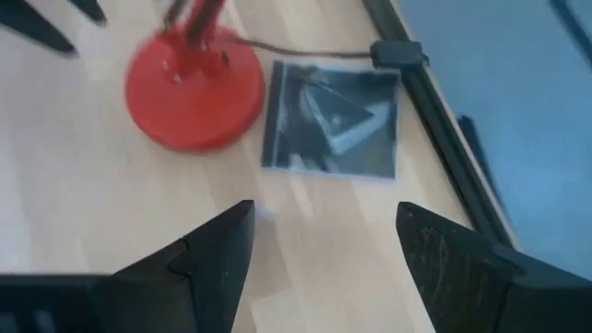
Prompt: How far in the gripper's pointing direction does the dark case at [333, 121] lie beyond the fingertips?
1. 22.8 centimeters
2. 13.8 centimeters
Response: 1. 22.8 centimeters

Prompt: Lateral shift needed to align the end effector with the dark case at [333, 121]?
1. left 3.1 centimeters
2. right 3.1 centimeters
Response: 2. right 3.1 centimeters

